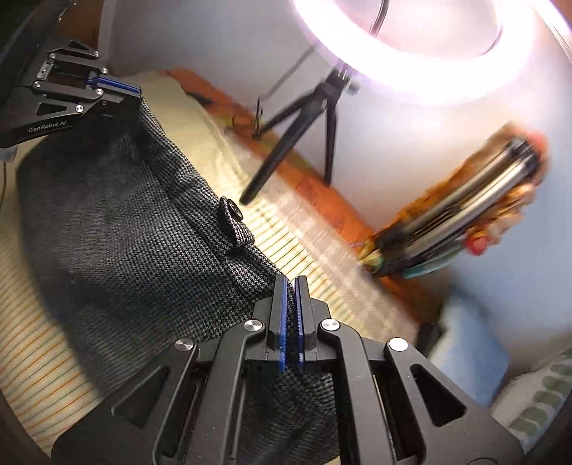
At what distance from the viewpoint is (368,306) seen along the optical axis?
27.4 centimetres

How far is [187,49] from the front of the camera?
0.379m

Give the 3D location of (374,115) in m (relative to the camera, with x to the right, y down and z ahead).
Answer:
(0.118, -0.150, 0.253)

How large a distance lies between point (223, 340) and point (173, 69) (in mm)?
608

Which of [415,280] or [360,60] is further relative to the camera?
[415,280]

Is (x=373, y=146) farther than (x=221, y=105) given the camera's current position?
No

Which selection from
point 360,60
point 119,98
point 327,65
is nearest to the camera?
point 119,98

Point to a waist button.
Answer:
(234,209)

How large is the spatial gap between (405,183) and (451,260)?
0.413 ft

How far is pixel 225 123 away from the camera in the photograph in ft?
1.115

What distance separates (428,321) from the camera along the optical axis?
29.6 centimetres

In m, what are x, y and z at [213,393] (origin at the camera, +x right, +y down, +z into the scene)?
(-0.019, 0.044, 0.044)

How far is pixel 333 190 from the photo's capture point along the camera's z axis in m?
0.364

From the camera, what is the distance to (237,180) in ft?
0.939

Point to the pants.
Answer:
(118,233)

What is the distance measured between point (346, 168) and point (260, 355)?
1.029 ft

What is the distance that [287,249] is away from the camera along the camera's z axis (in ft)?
0.872

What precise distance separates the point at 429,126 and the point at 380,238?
17.4 centimetres

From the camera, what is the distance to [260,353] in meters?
0.067
